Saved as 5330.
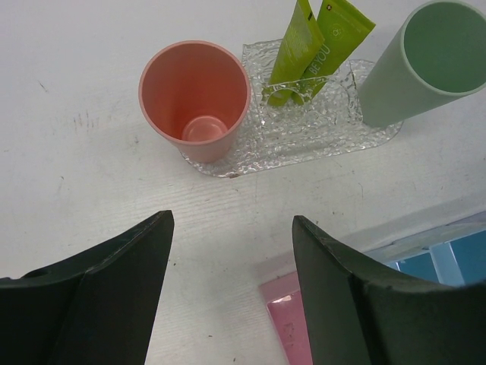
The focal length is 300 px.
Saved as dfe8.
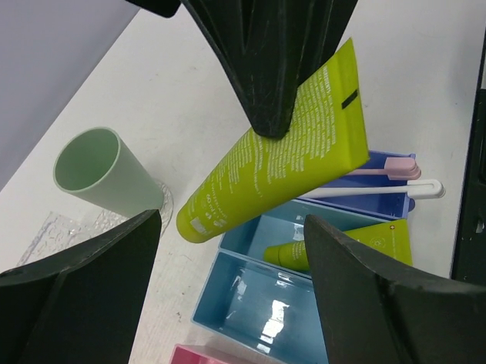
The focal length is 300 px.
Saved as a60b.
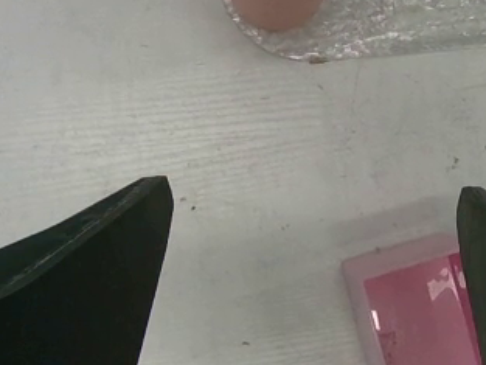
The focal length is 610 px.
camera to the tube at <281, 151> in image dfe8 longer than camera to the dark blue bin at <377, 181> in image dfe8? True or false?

false

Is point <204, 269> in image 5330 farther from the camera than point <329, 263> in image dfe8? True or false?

true

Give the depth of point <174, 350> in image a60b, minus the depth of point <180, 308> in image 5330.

2.2 inches

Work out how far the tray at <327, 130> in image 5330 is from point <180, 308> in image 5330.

10.8 inches

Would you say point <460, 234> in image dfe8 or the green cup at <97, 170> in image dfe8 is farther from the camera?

the green cup at <97, 170> in image dfe8

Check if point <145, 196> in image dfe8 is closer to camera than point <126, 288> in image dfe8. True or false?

false

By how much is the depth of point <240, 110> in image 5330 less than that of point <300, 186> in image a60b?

4.9 inches

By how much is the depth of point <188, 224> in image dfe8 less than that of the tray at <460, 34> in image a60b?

8.5 inches

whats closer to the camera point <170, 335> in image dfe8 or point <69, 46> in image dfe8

point <170, 335> in image dfe8

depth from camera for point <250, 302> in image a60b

15.5 inches

